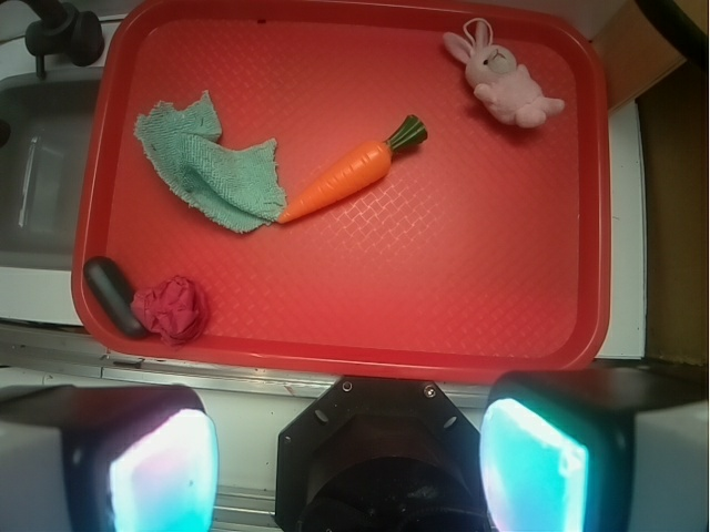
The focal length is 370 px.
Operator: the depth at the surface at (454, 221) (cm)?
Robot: 29.1 cm.
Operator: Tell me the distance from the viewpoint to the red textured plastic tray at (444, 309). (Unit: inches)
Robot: 11.3 in.
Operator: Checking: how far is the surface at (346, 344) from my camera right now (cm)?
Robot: 28.6 cm.
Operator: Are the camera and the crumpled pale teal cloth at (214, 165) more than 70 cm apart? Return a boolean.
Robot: False
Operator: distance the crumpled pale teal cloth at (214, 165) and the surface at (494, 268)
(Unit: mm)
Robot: 231 mm.
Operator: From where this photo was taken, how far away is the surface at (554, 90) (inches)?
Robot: 11.7 in.
